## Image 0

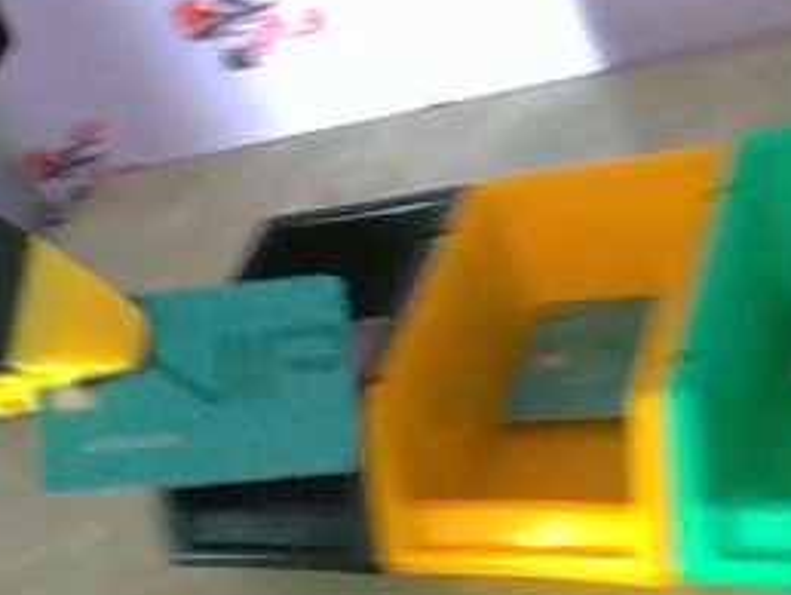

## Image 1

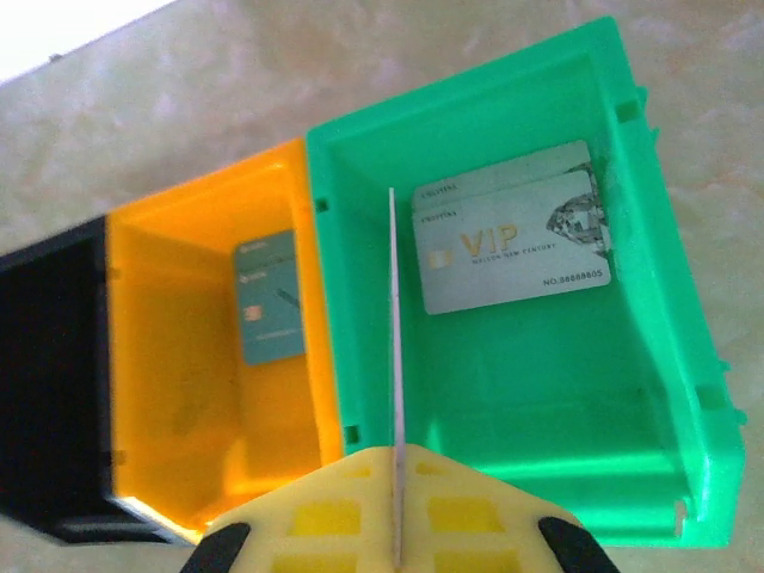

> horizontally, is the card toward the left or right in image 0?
Left
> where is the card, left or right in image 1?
Right
